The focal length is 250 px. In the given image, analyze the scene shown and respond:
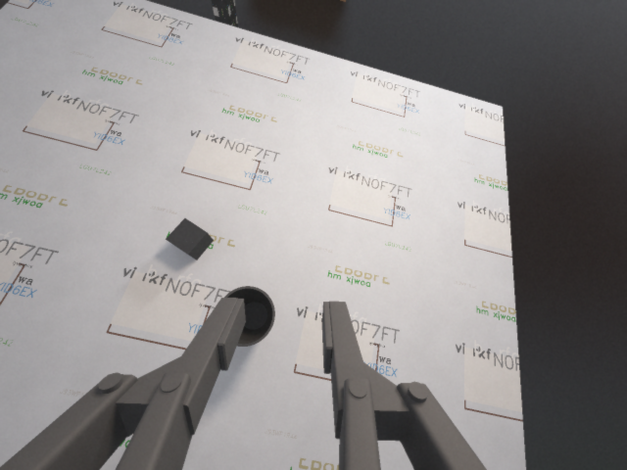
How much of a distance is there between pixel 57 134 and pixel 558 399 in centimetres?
193.6

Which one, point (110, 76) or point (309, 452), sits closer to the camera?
point (309, 452)

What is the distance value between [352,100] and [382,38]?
5.193 ft

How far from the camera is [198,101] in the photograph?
0.52 m

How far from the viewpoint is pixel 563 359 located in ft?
3.81

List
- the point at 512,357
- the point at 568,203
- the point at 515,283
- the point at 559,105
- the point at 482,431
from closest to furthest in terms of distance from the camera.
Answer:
the point at 482,431, the point at 512,357, the point at 515,283, the point at 568,203, the point at 559,105

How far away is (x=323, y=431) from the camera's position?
367 mm

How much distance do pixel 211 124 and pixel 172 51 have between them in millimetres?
218

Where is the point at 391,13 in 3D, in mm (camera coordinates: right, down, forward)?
(574, -1634, 1807)

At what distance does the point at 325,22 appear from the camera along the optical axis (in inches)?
65.98

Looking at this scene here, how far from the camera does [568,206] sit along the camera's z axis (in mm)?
1463

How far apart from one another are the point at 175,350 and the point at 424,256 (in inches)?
18.11

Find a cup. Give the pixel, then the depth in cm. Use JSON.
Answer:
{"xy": [255, 314], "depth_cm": 40.0}

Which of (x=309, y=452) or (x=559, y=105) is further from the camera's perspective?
(x=559, y=105)

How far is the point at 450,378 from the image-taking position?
0.41 metres

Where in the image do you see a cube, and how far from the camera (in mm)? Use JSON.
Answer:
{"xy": [190, 239], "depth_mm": 384}

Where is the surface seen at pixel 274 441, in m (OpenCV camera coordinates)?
(-0.056, 0.298, 0.355)

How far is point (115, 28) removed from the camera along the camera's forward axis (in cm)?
54.9

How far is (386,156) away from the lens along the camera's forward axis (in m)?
0.54
